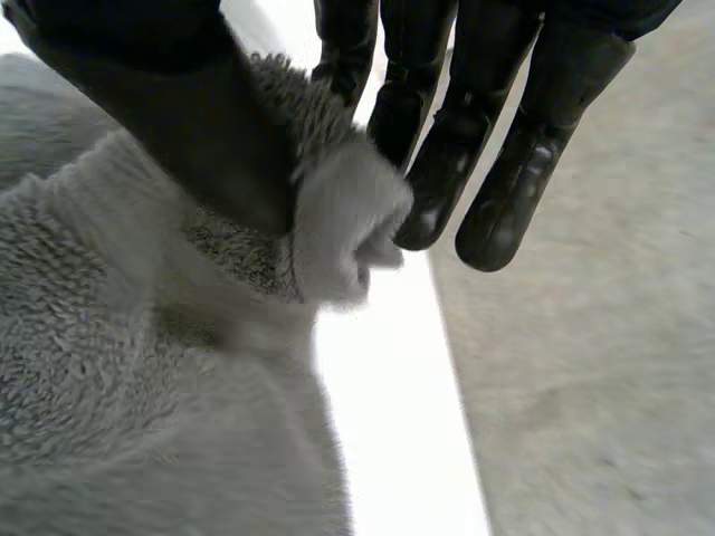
<question>Which is more close to camera, the spot at column 631, row 75 or the spot at column 707, row 303?</question>
<answer>The spot at column 707, row 303</answer>
<question>Taking depth into account, what's the distance between the spot at column 707, row 303 and the spot at column 412, row 388? I need it in inches.</question>
<answer>13.8 in</answer>
<question>Need depth of the spot at column 489, row 499 from the camera. I need it in inches.</question>
<answer>21.5 in</answer>
<question>Distance of the spot at column 412, row 388 from the lens? I need it in inches.</question>
<answer>19.1 in</answer>
<question>Straight-line distance, the spot at column 489, row 499 to the spot at column 631, row 75? I need it in inches.</question>
<answer>23.7 in</answer>
<question>Give the depth of the spot at column 638, row 103 relative to the camera. I need it in inches.</question>
<answer>23.4 in</answer>
<question>which is deeper the spot at column 528, row 468 or the spot at column 400, row 475</question>
<answer>The spot at column 528, row 468</answer>
